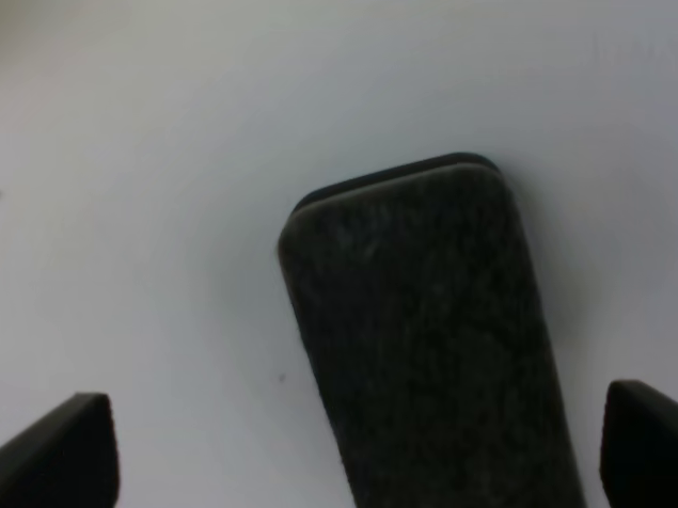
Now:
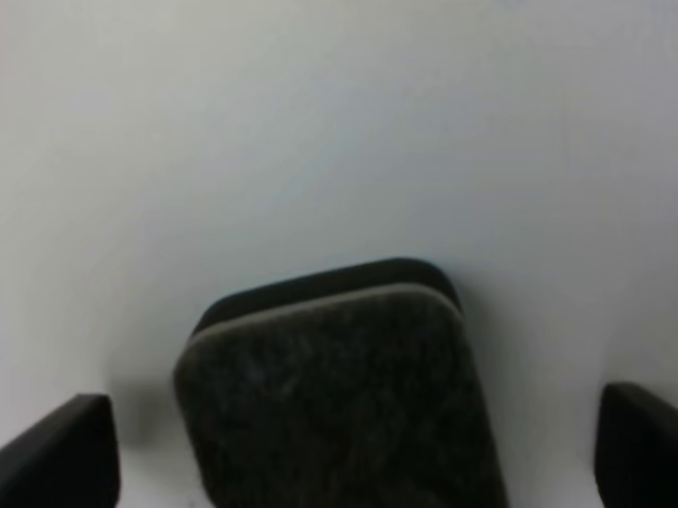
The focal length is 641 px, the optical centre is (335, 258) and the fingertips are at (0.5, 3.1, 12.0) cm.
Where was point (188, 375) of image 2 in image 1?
[290, 243]
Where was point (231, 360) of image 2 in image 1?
[324, 229]
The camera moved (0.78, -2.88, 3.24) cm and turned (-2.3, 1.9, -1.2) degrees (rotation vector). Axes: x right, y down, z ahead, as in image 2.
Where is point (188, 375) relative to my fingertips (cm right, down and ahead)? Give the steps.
Match in image 1: (290, 243)
Lens distortion: small
Corrected for the turn = (290, 243) rotated by (2.3, -1.9, 1.2) degrees = (269, 216)
Disparity in y = 216 - 375 = -159 px
Pixels from centre = 216 - 258 = -42 px
Depth = (focal length · move down - pixels from centre · move ahead) / disparity = (641 · (-2.88) - (-42) · 3.24) / (-159) = (-1846.08 - (-136.08)) / (-159) = -1710 / (-159) = 10.8 cm
Right of the camera = (x - centre x) · depth / focal length = (188 - 335) · 10.8 / 641 = -2.5 cm
Down from the camera = (y - centre y) · depth / focal length = (375 - 258) · 10.8 / 641 = 2.0 cm
From the fingertips = (right, down, depth) - fingertips = (-2.5, 2.0, 10.8) - (0.5, 3.1, 12.0) = (-3.0, -1.1, -1.2) cm
If I closed now, would that point be between the fingertips? maybe
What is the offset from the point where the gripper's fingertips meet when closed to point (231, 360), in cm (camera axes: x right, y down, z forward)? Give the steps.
Match in image 1: (324, 229)
Lens distortion: small
Corrected for the turn = (324, 229) rotated by (2.3, -1.9, 1.2) degrees = (304, 203)
Disparity in y = 203 - 360 = -157 px
Pixels from centre = 203 - 258 = -55 px
Depth = (focal length · move down - pixels from centre · move ahead) / disparity = (641 · (-2.88) - (-55) · 3.24) / (-157) = (-1846.08 - (-178.2)) / (-157) = -1667.88 / (-157) = 10.6 cm
Right of the camera = (x - centre x) · depth / focal length = (231 - 335) · 10.6 / 641 = -1.7 cm
Down from the camera = (y - centre y) · depth / focal length = (360 - 258) · 10.6 / 641 = 1.7 cm
From the fingertips = (right, down, depth) - fingertips = (-1.7, 1.7, 10.6) - (0.5, 3.1, 12.0) = (-2.2, -1.4, -1.4) cm
If I closed now, would that point be between the fingertips? no
